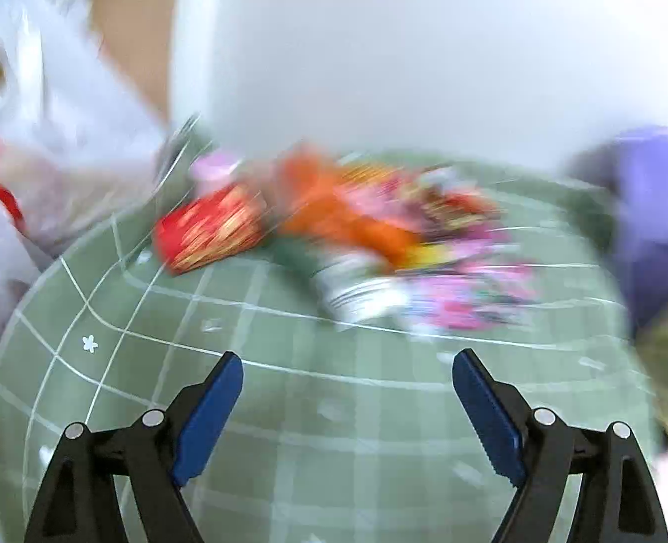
Which is nearest the camera out of the red paper cup at (205, 236) and the green checked tablecloth at (299, 408)? -> The green checked tablecloth
What's the range from the camera to the spot at pixel (579, 283) in millimetres? No need to be exact. -> 297 millimeters
Please tell me the depth of the orange wrapper at (344, 218) as seen from the camera. I need it in millimetres. No need to be exact. -> 275 millimeters
What distance separates the spot at pixel (543, 280) from the camera in millimetres? No need to be exact. -> 310 millimeters
Where along the depth axis is the spot at pixel (223, 42), counting from the camera in millimetres? No need to be exact. -> 276 millimeters
The spot at pixel (468, 462) closer than the spot at pixel (516, 337)? (Y/N) -> Y
what is distance of the spot at pixel (169, 291) to the camera
I need it in millimetres. No need to be exact. -> 247 millimeters
From the viewpoint of this shot, is the spot at pixel (357, 307) under 400 millimeters away? (Y/N) -> Y
